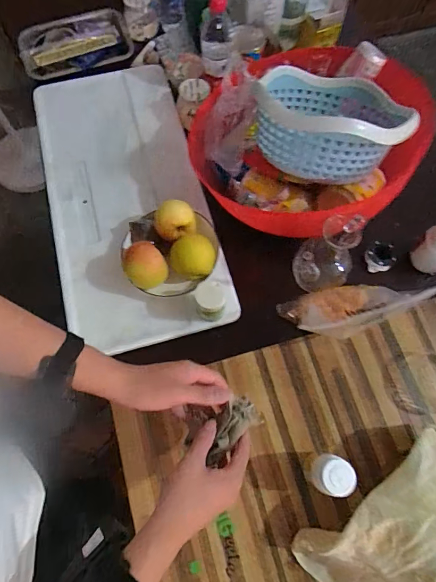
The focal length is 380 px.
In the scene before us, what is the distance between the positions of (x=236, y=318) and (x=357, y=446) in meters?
0.285

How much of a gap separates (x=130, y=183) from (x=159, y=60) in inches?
13.58

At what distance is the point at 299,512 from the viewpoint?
577mm

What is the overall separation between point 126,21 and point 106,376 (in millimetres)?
919

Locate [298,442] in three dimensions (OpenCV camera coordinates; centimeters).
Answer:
(12.9, 24.3, 61.5)

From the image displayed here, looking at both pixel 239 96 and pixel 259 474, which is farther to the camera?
pixel 239 96

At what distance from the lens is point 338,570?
0.553m

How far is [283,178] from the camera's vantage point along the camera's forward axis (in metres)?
0.685

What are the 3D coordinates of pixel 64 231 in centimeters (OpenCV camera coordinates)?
(-29.6, -11.4, 73.9)

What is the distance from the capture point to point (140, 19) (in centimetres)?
92.5

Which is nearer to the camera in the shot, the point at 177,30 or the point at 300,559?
the point at 300,559

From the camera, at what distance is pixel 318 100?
0.729 meters

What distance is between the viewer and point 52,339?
407mm

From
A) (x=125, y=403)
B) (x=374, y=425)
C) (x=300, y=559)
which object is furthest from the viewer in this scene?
(x=374, y=425)

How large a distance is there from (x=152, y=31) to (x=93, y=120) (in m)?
0.313

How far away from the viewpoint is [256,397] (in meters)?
0.640

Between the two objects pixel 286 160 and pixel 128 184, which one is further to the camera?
pixel 128 184

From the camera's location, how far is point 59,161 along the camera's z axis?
0.805m

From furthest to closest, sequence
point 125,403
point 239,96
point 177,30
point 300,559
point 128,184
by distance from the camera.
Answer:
1. point 177,30
2. point 128,184
3. point 239,96
4. point 300,559
5. point 125,403

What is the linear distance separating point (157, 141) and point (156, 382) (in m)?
0.572

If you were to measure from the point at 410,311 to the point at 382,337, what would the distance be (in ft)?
0.255

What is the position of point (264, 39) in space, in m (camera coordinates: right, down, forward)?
(0.093, -0.505, 0.769)

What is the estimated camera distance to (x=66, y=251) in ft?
2.364
